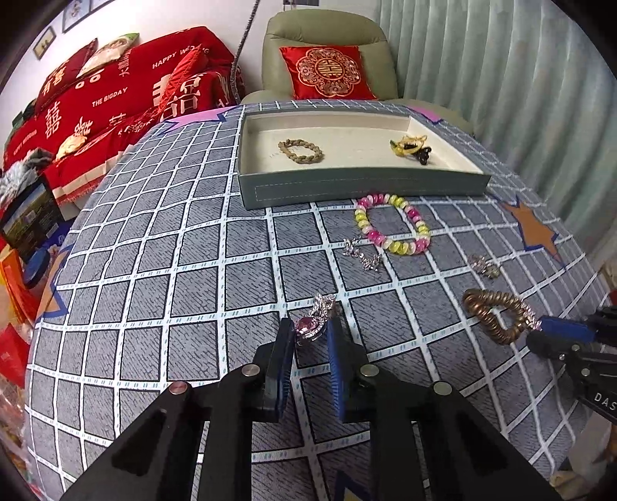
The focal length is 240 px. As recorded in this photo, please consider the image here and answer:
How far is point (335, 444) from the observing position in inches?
3.71

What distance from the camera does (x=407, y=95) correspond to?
110.1cm

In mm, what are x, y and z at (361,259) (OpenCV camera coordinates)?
(36, -3, 169)

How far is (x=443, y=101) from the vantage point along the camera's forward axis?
0.894 m

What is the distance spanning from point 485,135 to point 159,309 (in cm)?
117.3

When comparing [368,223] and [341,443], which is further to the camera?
[368,223]

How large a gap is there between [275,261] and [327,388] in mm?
92

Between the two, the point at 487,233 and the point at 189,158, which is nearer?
the point at 487,233

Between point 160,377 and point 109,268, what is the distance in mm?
118

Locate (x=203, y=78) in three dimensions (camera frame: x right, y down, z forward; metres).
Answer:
(-0.413, -0.711, 0.632)

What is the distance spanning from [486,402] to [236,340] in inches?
6.41

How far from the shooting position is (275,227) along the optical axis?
0.615ft

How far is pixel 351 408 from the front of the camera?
63 millimetres

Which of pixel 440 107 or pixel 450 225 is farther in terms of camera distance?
pixel 440 107

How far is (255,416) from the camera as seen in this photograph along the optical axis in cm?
6.3

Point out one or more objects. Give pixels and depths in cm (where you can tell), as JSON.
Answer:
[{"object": "braided bracelet", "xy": [301, 151]}, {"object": "checked worktop", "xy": [174, 247], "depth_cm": 17.3}, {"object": "pink-stone ring", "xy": [311, 326]}, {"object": "pink-and-yellow bead bracelet", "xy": [393, 224]}, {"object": "grey tray", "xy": [359, 189], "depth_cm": 20.5}]

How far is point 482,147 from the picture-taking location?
38.6cm

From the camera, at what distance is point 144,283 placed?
149mm
